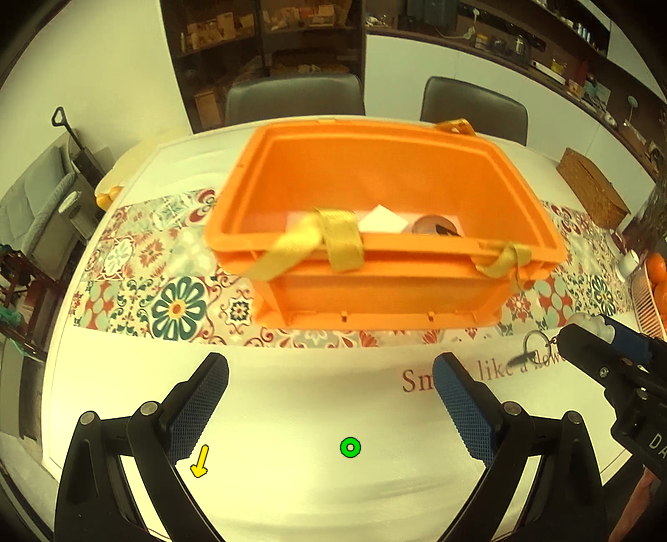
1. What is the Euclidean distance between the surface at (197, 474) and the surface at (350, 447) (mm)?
171 mm
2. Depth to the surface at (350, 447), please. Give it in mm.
213 mm
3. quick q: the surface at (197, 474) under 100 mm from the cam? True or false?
false
